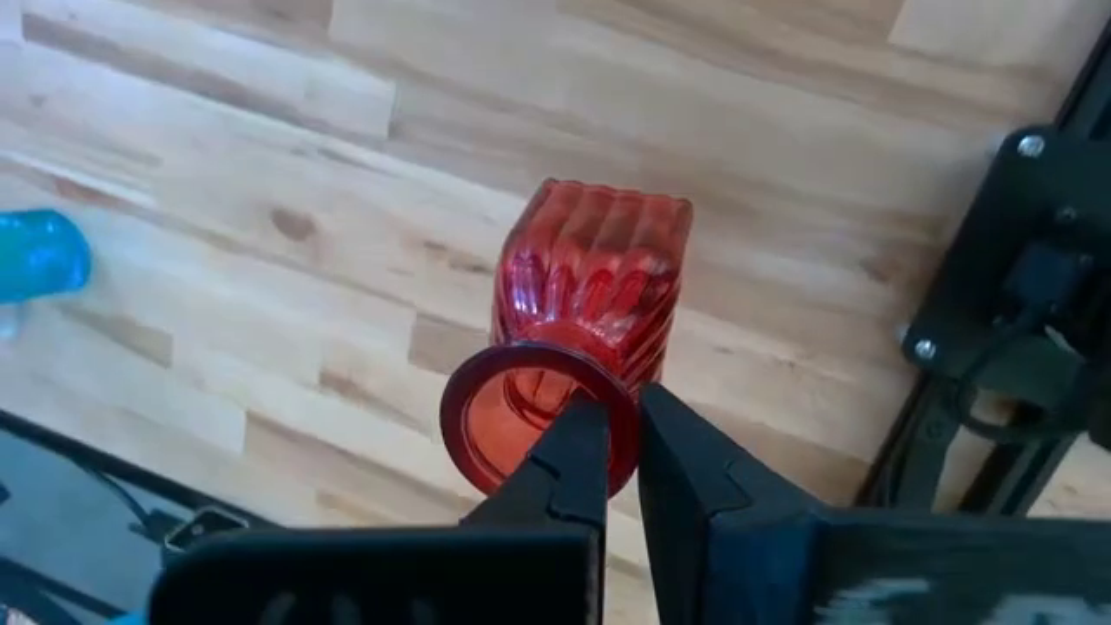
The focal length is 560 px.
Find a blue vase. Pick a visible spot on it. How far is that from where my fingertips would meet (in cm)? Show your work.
Where the fingertips would meet: at (621, 408), depth ≈ 10.9 cm
Blue vase: at (37, 256), depth ≈ 39.3 cm
Forward = object depth - fingertip depth = 39.3 - 10.9 = 28.4 cm
Right of the fingertips ≈ -38.4 cm
Down from the fingertips ≈ -5.8 cm
Distance = sqrt(forward^2 + right^2 + down^2) = sqrt(28.4^2 + (-38.4)^2 + (-5.8)^2) = 48.1 cm
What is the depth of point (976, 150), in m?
0.28
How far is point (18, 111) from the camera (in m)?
0.41
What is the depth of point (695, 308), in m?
0.34
